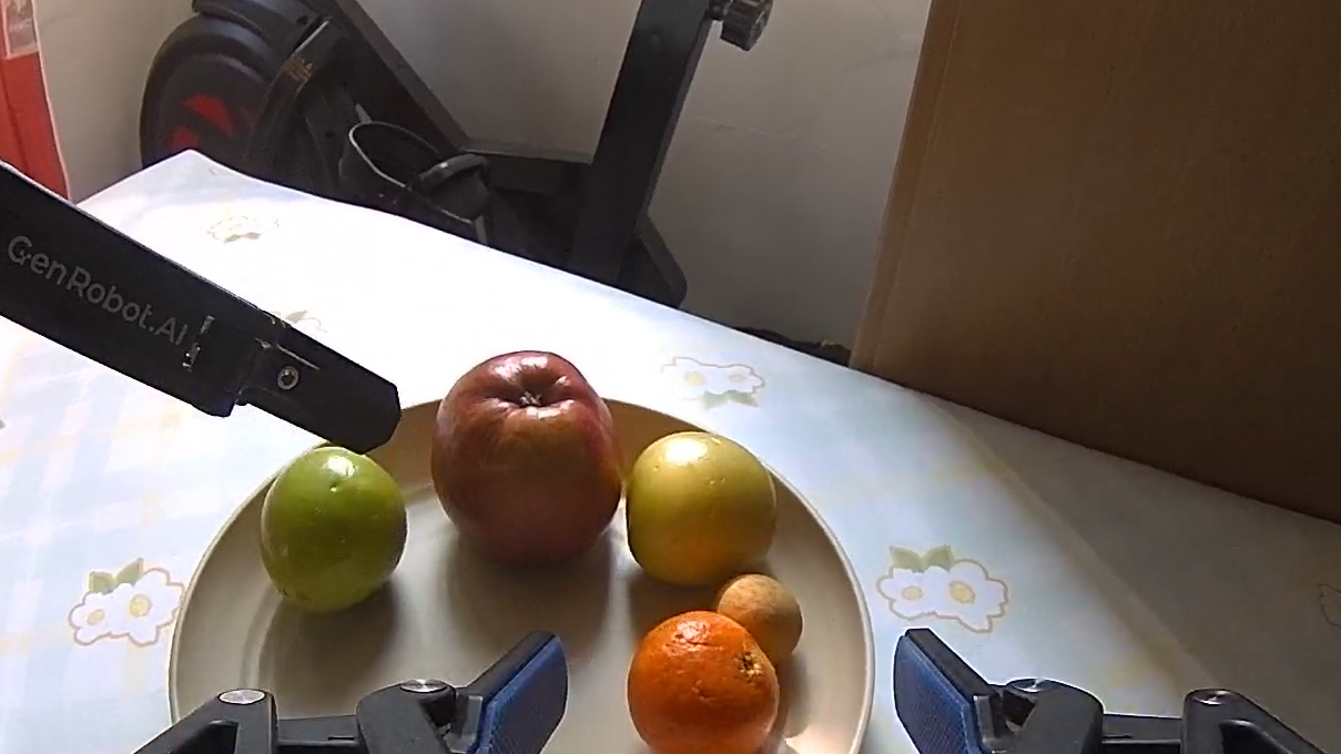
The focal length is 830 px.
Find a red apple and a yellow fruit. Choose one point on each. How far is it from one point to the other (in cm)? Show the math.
Red apple: at (525, 454), depth ≈ 22.5 cm
Yellow fruit: at (753, 599), depth ≈ 22.0 cm
Gap across the image ≈ 7.4 cm
Depth gap = 22.5 − 22.0 = 0.5 cm
Distance = √(gap across the image² + depth gap²) = √(7.4² + 0.5²) = 7.4 cm
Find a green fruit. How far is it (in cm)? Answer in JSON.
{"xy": [334, 509], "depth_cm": 20.9}
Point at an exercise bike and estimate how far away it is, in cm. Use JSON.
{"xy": [278, 79], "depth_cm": 75.2}
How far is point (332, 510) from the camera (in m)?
0.209
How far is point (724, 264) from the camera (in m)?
1.074
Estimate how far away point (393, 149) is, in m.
0.626
